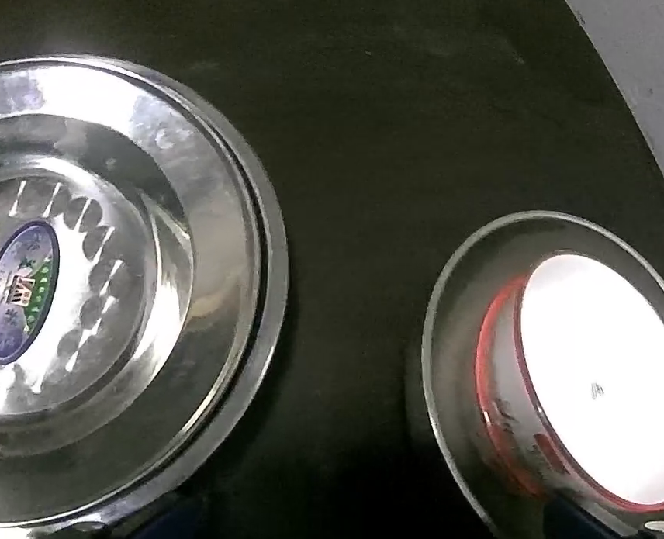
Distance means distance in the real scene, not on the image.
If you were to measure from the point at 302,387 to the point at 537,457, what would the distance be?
0.278 feet

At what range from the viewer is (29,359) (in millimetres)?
172

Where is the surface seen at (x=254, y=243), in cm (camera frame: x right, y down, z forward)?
(-2.5, -0.9, 18.9)

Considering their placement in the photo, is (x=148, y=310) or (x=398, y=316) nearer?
(x=148, y=310)

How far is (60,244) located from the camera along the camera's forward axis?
190 mm

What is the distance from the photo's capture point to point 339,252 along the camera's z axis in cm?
23.2

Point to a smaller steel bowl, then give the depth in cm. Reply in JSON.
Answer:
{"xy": [463, 340], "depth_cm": 18.4}

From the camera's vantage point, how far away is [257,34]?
27.0 cm

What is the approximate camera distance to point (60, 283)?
0.185 meters

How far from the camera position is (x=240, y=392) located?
16.6cm

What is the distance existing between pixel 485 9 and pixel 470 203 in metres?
0.164

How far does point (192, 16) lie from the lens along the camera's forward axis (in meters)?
0.264

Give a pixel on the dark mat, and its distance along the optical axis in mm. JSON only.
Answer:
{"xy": [369, 133], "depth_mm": 263}

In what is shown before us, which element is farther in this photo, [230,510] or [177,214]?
[177,214]

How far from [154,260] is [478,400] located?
118 mm

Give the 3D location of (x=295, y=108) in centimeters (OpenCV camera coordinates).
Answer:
(-1.7, -7.3, 25.7)

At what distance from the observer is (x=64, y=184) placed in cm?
19.8

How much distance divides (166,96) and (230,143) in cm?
3.1

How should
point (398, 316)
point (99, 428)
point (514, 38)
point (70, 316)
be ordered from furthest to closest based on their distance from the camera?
point (514, 38), point (398, 316), point (70, 316), point (99, 428)
